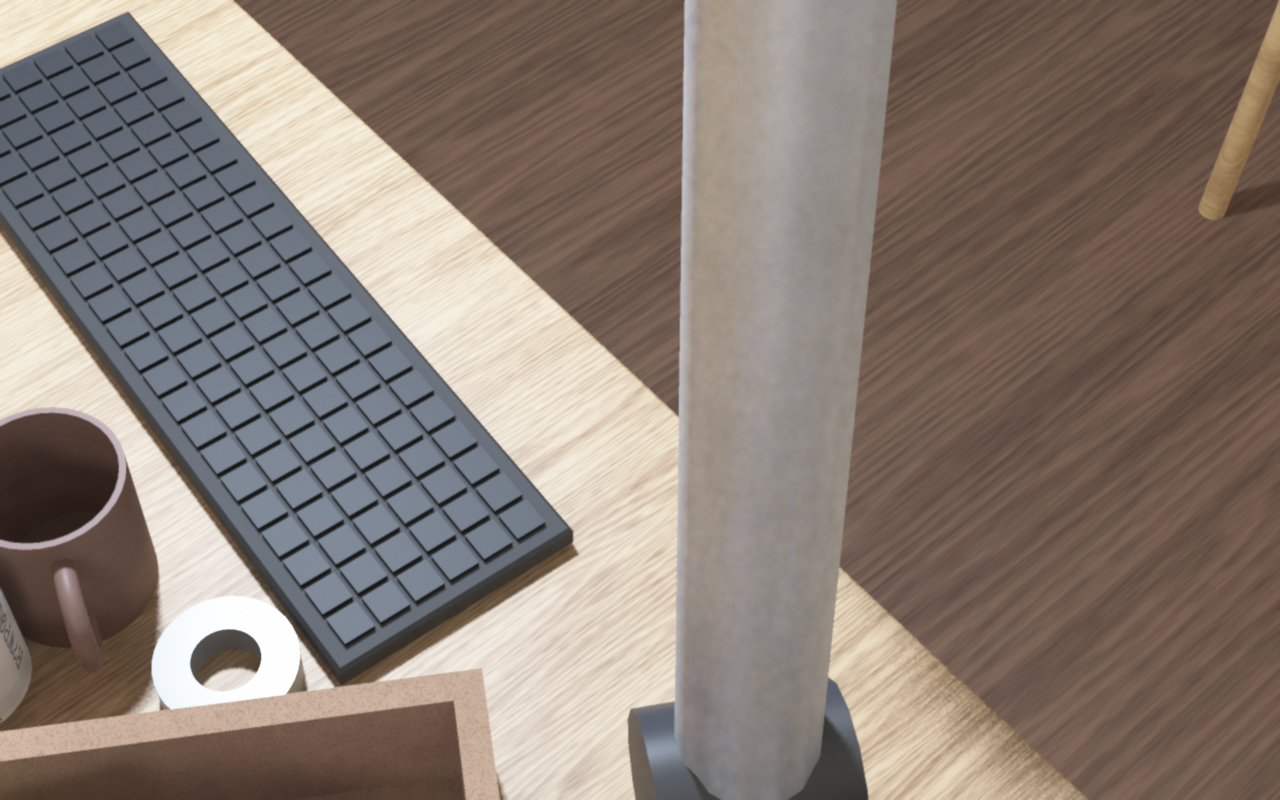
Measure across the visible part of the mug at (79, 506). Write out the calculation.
Actual span ≈ 11.3 cm
Opposite edges: (79, 411), (79, 663)
Span in the image = 663 − 411 = 252 px
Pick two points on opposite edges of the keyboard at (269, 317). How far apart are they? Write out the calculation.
Actual span ≈ 13.2 cm
Opposite edges: (140, 414), (343, 263)
Span in the image = √((343 − 140)² + (414 − 263)²) = 253 px
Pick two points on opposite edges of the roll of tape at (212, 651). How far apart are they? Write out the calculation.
Actual span ≈ 6.4 cm
Opposite edges: (153, 659), (297, 640)
Span in the image = √((297 − 153)² + (659 − 640)²) = 145 px
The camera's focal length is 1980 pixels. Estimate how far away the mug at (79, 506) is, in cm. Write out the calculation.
Distance from the camera = focal length × actual span / span in the image = 1980 × 11.3 / 252 = 88.8 cm
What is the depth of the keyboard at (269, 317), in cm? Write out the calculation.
Distance from the camera = focal length × actual span / span in the image = 1980 × 13.2 / 253 = 103.3 cm
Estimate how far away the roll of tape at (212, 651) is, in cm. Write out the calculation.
Distance from the camera = focal length × actual span / span in the image = 1980 × 6.4 / 145 = 87.4 cm
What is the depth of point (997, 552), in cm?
184.8
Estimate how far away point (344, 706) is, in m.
0.81
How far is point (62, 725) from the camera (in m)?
0.80
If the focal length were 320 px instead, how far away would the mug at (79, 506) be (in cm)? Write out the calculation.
Distance from the camera = focal length × actual span / span in the image = 320 × 11.3 / 252 = 14.3 cm
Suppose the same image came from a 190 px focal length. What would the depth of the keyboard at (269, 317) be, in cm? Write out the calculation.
Distance from the camera = focal length × actual span / span in the image = 190 × 13.2 / 253 = 9.9 cm
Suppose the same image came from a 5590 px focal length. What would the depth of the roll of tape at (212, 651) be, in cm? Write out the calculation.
Distance from the camera = focal length × actual span / span in the image = 5590 × 6.4 / 145 = 246.7 cm
